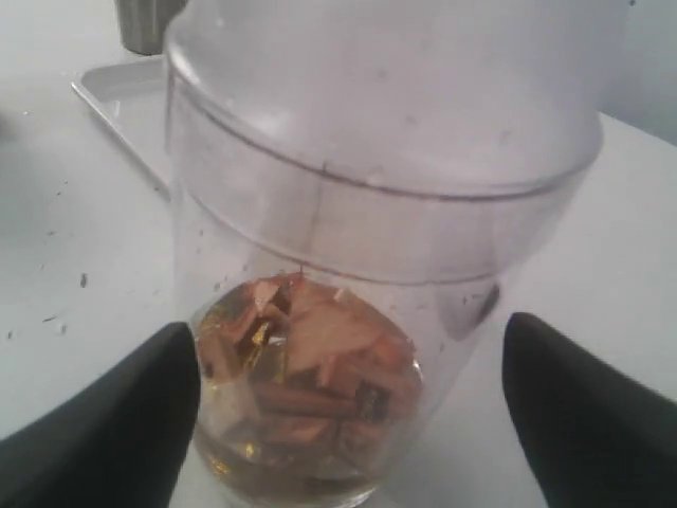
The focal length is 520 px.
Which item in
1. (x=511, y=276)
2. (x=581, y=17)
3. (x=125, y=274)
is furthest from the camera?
(x=581, y=17)

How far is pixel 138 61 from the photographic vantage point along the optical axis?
410 mm

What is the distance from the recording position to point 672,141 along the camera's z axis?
559 mm

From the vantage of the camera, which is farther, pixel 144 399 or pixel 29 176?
pixel 29 176

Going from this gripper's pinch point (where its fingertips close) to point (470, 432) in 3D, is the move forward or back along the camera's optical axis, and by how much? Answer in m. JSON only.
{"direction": "forward", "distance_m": 0.111}

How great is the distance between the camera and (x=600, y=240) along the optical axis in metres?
0.378

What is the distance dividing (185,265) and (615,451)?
234 mm

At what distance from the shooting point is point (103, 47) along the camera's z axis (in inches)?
17.26

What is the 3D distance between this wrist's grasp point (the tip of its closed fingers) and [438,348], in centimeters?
15.4

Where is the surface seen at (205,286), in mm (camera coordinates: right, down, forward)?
(-67, 28, 264)

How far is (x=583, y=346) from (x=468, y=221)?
106mm

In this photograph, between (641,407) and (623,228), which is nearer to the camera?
(641,407)

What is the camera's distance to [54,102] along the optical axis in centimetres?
36.2

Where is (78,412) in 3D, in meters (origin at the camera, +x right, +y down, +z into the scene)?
(-0.040, 0.028, 0.082)

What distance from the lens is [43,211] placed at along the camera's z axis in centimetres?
27.9

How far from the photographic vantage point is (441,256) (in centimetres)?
32.0

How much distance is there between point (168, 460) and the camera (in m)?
0.091

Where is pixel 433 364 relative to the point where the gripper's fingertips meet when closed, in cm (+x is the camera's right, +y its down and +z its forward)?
(4.5, 3.2, 13.5)

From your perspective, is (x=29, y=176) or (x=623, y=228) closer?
(x=29, y=176)

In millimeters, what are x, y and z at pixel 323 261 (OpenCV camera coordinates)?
(-8, 18, 294)

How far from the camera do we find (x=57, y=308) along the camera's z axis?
0.235 meters

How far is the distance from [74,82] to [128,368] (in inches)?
13.38

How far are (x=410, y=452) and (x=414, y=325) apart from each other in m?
0.070

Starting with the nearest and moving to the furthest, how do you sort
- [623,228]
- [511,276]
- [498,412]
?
[498,412] < [511,276] < [623,228]

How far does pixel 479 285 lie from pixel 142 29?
1.092 feet

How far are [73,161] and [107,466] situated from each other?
0.941ft

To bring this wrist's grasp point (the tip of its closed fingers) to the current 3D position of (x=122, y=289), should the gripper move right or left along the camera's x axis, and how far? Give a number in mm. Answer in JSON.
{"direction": "left", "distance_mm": 104}
